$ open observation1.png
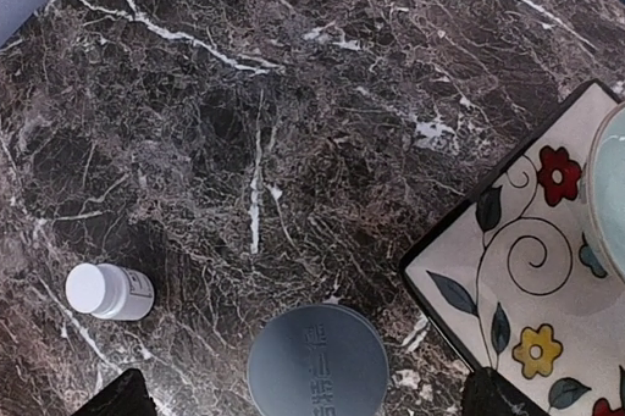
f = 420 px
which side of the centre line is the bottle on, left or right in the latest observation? Left.
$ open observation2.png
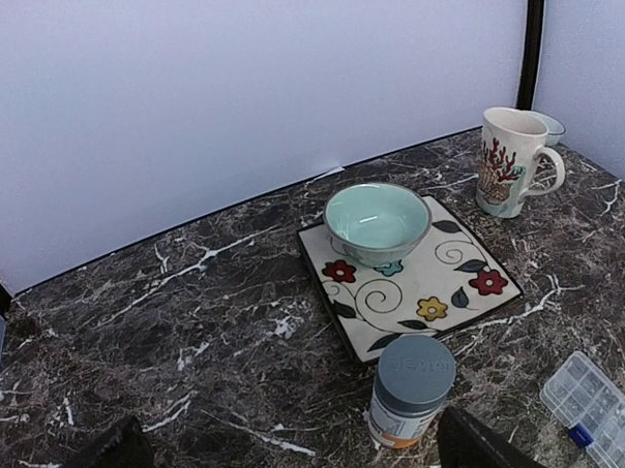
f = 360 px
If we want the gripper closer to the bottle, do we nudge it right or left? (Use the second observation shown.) Right.
